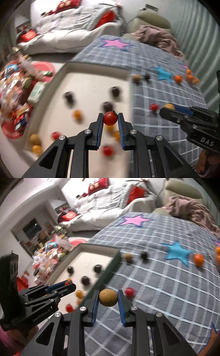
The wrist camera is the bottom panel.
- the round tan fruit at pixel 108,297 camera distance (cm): 10.6
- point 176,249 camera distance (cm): 19.8
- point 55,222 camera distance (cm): 356.4
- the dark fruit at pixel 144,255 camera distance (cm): 21.9
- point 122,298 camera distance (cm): 9.6
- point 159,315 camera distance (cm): 6.0
